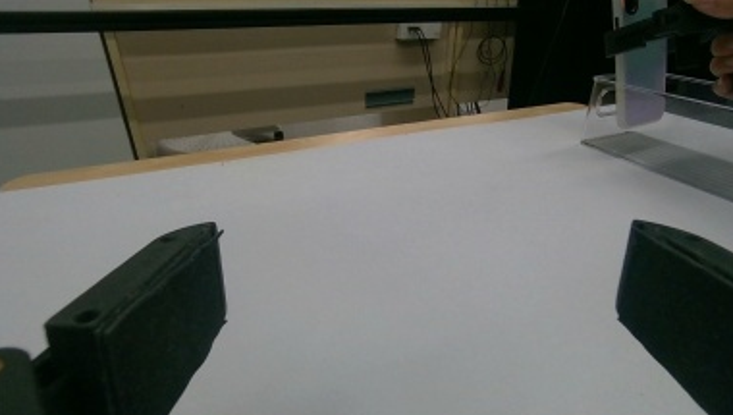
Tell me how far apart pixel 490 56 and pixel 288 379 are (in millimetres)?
1796

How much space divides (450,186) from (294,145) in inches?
8.99

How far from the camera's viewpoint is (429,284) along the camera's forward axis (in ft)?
0.810

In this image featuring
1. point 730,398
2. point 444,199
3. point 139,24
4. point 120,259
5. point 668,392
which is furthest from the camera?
point 139,24

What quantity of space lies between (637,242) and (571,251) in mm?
211

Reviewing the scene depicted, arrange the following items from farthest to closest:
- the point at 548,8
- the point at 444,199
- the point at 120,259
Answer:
the point at 548,8 → the point at 444,199 → the point at 120,259

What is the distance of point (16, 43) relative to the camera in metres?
1.095

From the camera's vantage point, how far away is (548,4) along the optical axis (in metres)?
1.356

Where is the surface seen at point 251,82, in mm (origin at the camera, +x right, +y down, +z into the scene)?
(-382, -418, 1405)

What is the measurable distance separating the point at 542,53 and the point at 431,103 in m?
0.464

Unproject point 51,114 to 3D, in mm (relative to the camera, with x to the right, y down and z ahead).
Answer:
(-887, -260, 1189)

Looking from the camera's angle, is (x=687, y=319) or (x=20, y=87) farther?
(x=20, y=87)

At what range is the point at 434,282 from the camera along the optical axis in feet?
0.818

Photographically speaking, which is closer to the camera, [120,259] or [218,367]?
[218,367]

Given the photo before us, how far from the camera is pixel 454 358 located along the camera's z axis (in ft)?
0.650

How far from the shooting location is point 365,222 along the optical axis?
311 millimetres

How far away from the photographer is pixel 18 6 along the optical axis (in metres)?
1.048

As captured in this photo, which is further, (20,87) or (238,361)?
(20,87)

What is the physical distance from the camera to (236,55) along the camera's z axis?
4.418ft

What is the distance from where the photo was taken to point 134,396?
0.063m

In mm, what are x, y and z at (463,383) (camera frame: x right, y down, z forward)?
(44, 79, 185)

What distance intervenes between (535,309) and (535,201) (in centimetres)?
14.0

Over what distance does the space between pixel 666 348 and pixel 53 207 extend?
1.296 ft
